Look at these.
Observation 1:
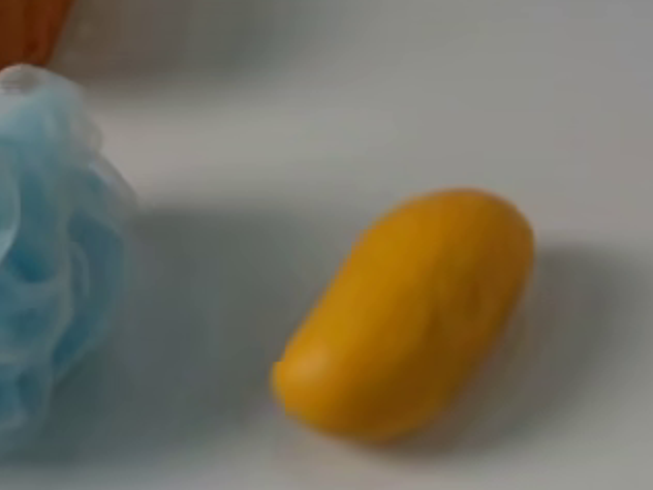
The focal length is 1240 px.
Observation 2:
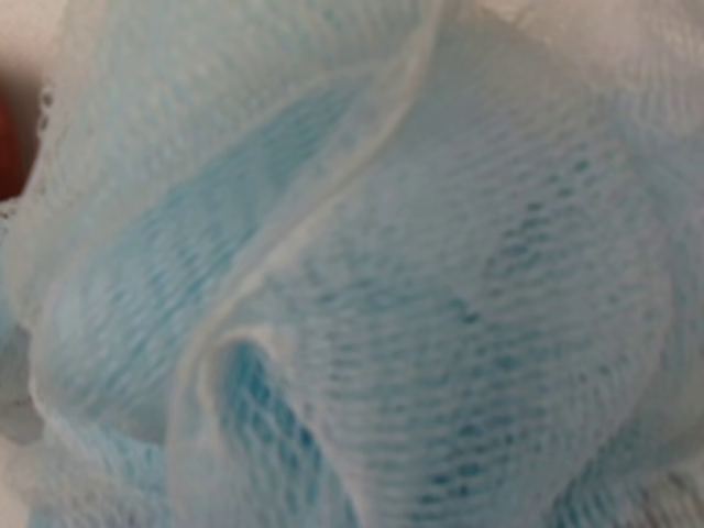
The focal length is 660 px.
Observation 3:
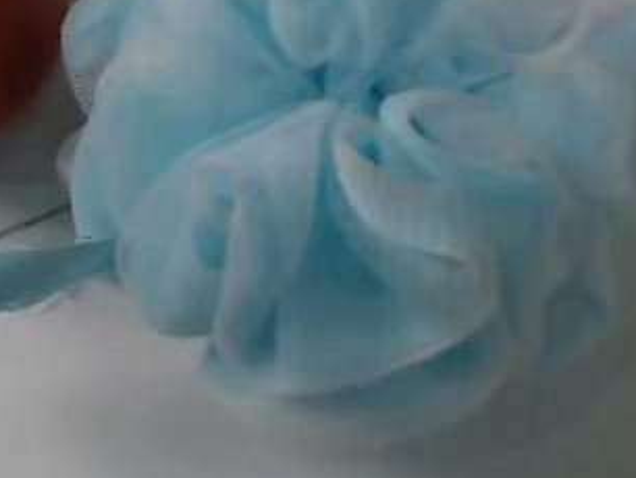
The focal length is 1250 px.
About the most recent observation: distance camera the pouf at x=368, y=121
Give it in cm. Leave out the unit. 24
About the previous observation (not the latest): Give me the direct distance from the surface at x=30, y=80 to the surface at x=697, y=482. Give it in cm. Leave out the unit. 15
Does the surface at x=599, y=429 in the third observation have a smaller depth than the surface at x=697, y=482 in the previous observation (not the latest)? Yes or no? no
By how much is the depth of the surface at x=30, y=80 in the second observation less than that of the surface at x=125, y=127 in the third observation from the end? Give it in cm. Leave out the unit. 43
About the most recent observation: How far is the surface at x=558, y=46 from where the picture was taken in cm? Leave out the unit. 24
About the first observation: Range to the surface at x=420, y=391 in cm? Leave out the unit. 43
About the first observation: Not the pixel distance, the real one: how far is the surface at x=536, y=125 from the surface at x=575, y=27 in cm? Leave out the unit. 7
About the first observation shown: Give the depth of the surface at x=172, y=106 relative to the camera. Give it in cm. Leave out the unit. 58
